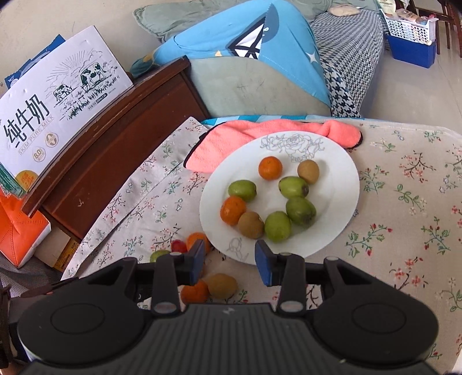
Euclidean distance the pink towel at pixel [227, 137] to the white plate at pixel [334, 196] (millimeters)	216
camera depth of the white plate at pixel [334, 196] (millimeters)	219
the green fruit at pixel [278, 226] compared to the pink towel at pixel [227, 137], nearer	green fruit
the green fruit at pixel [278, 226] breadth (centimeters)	2.7
